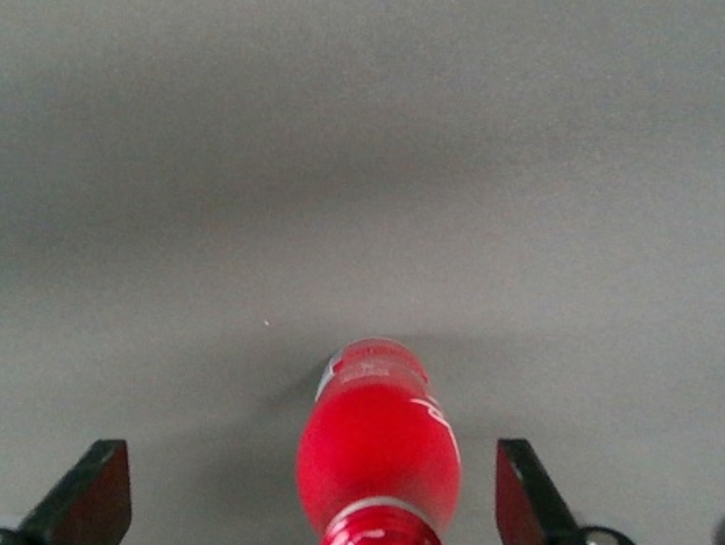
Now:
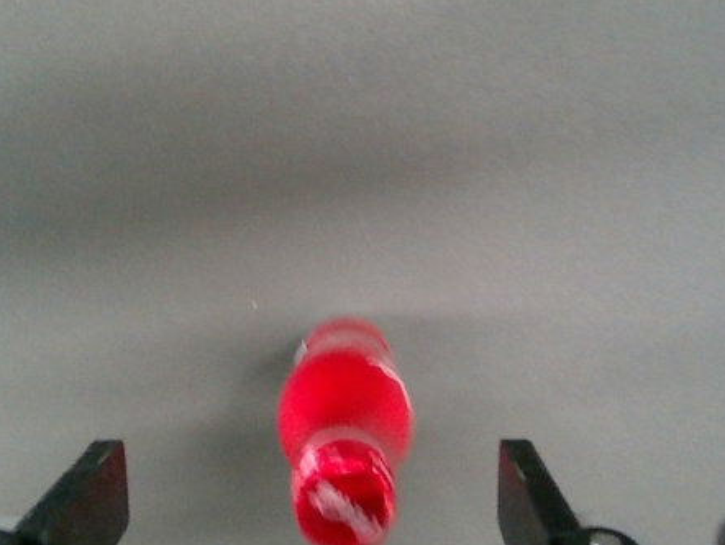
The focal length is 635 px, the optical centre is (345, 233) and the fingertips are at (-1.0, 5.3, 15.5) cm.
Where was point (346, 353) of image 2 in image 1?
[383, 384]
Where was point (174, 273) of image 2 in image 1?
[180, 284]
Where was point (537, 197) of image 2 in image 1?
[584, 191]
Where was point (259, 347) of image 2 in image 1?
[274, 364]
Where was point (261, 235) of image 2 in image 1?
[273, 242]
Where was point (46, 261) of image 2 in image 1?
[43, 274]
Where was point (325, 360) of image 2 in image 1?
[358, 391]
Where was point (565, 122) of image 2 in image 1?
[613, 105]
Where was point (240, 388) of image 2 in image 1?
[255, 407]
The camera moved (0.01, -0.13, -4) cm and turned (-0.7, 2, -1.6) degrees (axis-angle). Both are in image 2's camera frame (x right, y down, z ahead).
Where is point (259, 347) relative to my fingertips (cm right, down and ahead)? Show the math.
Same point in image 1: (274, 364)
Lens distortion: small
Without the rotation = (274, 364) rotated by (0.7, -2, 1.6) degrees = (248, 354)
Shift in x = 248 - 259 = -11 px
Pixels from centre = 248 - 345 = -97 px
Depth = (focal length · move right - pixels from centre · move ahead) / shift = (635 · 0.01 - (-97) · (-4)) / (-11) = (6.35 - 388) / (-11) = -381.65 / (-11) = 34.7 cm
Right of the camera = (x - centre x) · depth / focal length = (259 - 345) · 34.7 / 635 = -4.7 cm
Down from the camera = (y - centre y) · depth / focal length = (347 - 233) · 34.7 / 635 = 6.2 cm
Offset = (right, down, depth) - fingertips = (-4.7, 6.2, 34.7) - (-1.0, 5.3, 15.5) = (-3.7, 0.9, 19.2) cm
Between the fingers? no
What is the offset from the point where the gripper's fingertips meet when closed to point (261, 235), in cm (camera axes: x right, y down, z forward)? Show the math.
Same point in image 1: (273, 242)
Lens distortion: small
Without the rotation = (273, 242) rotated by (0.7, -2, 1.6) degrees = (250, 232)
Shift in x = 250 - 261 = -11 px
Pixels from centre = 250 - 345 = -95 px
Depth = (focal length · move right - pixels from centre · move ahead) / shift = (635 · 0.01 - (-95) · (-4)) / (-11) = (6.35 - 380) / (-11) = -373.65 / (-11) = 34.0 cm
Right of the camera = (x - centre x) · depth / focal length = (261 - 345) · 34.0 / 635 = -4.5 cm
Down from the camera = (y - centre y) · depth / focal length = (235 - 233) · 34.0 / 635 = 0.1 cm
Offset = (right, down, depth) - fingertips = (-4.5, 0.1, 34.0) - (-1.0, 5.3, 15.5) = (-3.5, -5.2, 18.5) cm
Between the fingers? no
